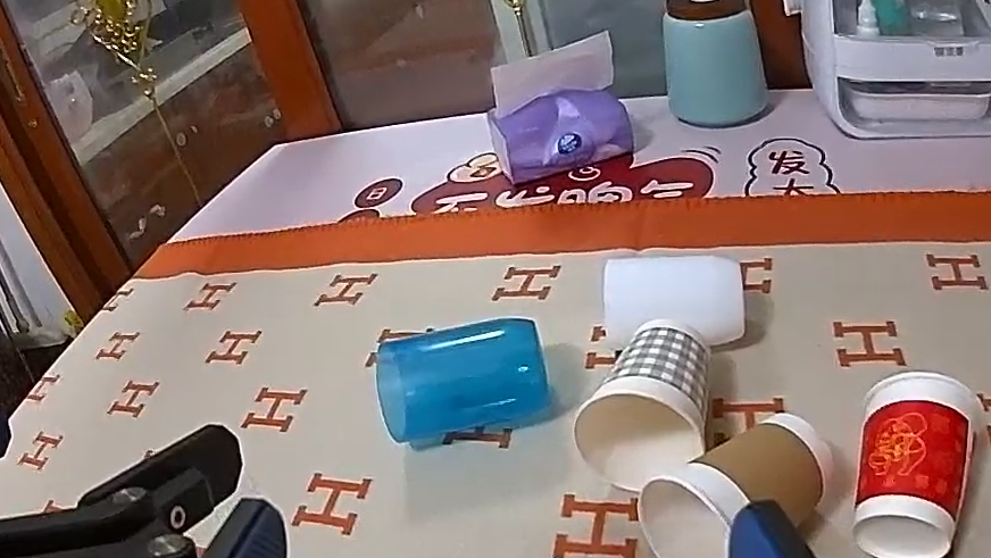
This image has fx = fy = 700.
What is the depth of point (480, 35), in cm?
87.5
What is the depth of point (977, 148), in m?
0.574
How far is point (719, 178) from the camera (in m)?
0.631
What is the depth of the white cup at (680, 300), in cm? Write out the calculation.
Real size: about 9.1 cm
Endpoints: (604, 300), (744, 300)
Size in pixels = 744 - 604 = 140 px
Distance = focal length * real size / size in pixels = 700 * 9.1 / 140 = 45.5 cm
